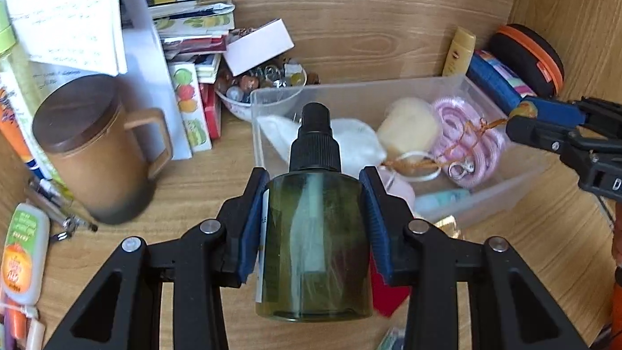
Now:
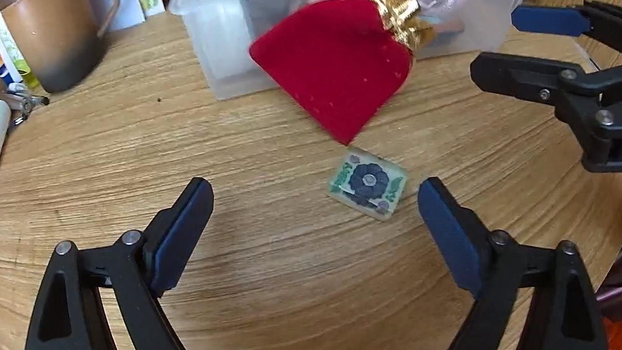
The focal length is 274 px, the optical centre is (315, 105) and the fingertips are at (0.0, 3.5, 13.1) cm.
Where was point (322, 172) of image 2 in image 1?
[370, 339]
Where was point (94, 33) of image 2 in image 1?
[145, 176]
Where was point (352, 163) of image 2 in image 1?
[393, 336]
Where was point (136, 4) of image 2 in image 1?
[184, 142]
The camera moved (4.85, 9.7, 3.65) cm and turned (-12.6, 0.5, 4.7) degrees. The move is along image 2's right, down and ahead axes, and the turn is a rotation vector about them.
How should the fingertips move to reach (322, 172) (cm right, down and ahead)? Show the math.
Same point in image 1: (370, 339)
Lens distortion: too large to triangulate
Depth by eye ≈ 14.2 cm
Right of the camera = (x - centre x) * depth / focal length = (322 - 315) * 14.2 / 274 = 0.4 cm
Down from the camera = (y - centre y) * depth / focal length = (172 - 105) * 14.2 / 274 = 3.5 cm
Offset = (right, down, depth) - fingertips = (0.4, 3.5, 14.2) - (0.0, 3.5, 13.1) = (0.4, 0.0, 1.1) cm
If I closed now, would that point be between the fingertips? maybe
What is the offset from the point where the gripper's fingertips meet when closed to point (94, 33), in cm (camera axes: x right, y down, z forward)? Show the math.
Same point in image 1: (145, 176)
Lens distortion: too large to triangulate
Depth by eye ≈ 18.6 cm
Right of the camera ≈ -20.5 cm
Down from the camera ≈ -6.7 cm
Offset = (right, down, depth) - fingertips = (-20.5, -6.7, 18.6) - (0.0, 3.5, 13.1) = (-20.5, -10.2, 5.5) cm
If I closed now, would that point be between the fingertips? no
